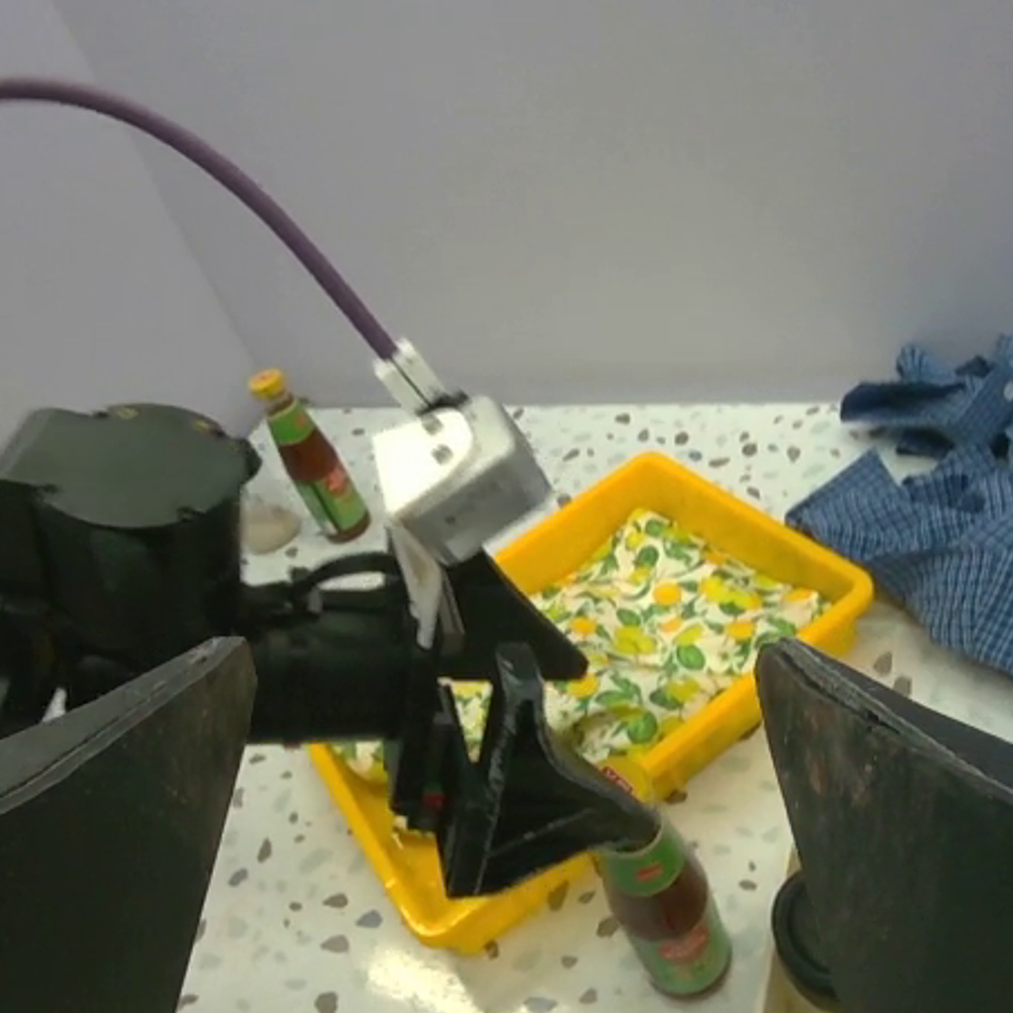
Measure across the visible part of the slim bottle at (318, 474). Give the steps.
Actual size ≈ 19.0 cm
Edge pixels: (260, 372), (354, 537)
Size in the image = sqrt((354 - 260)^2 + (537 - 372)^2) = 190 px
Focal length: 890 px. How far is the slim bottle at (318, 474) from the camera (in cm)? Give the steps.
Distance = focal length * actual size / size in the image = 890 * 19.0 / 190 = 89.0 cm
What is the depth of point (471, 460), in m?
0.254
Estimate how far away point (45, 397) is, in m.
0.930
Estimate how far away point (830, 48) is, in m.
0.649
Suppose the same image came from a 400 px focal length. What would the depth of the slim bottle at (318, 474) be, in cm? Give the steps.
Distance = focal length * actual size / size in the image = 400 * 19.0 / 190 = 40.0 cm
